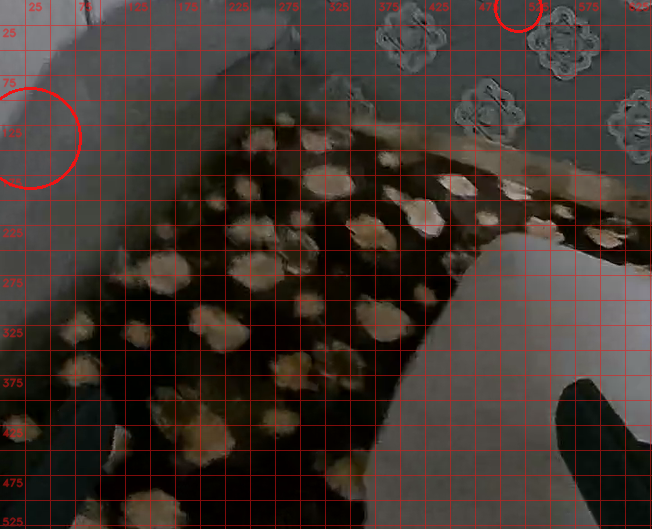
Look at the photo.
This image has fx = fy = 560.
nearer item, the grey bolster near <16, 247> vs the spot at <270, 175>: the grey bolster near <16, 247>
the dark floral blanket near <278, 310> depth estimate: 45 cm
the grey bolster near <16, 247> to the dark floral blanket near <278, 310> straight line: 23 cm
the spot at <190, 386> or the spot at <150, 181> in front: the spot at <190, 386>
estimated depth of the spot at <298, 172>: 56 cm
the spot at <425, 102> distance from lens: 64 cm
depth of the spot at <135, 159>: 47 cm
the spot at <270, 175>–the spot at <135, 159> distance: 14 cm
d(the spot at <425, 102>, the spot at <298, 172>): 19 cm
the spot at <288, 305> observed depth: 45 cm
